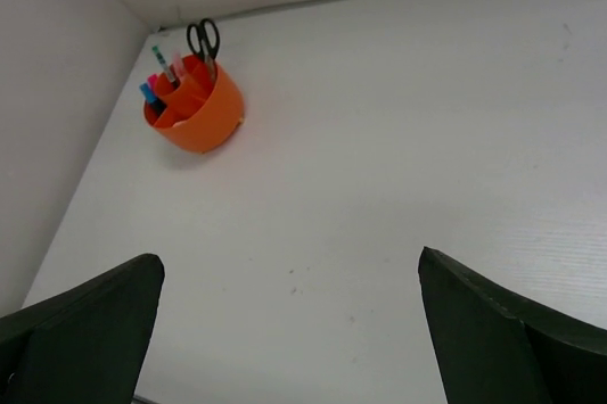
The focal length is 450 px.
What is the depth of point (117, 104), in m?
0.946
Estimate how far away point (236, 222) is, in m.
0.674
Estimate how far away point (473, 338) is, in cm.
10.2
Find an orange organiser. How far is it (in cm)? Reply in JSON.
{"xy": [215, 114], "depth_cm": 69.2}
